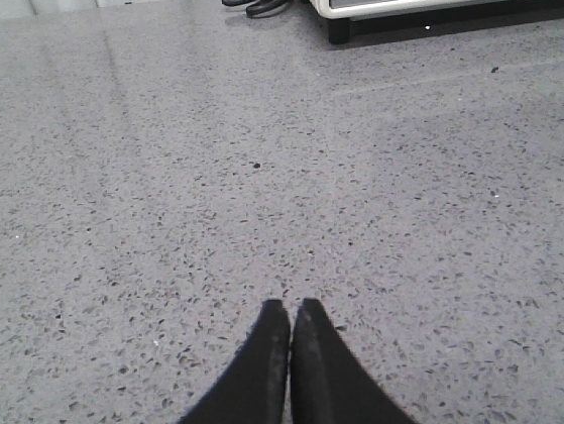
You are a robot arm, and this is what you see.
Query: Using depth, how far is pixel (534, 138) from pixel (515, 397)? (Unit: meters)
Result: Roughly 0.153 m
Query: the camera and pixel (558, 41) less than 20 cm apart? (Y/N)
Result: N
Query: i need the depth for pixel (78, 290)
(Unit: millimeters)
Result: Roughly 200 mm
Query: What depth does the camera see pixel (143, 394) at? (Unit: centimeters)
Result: Roughly 16.0 cm
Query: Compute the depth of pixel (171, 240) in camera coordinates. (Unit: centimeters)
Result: Roughly 21.9 cm
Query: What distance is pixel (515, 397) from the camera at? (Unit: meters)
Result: Roughly 0.144 m
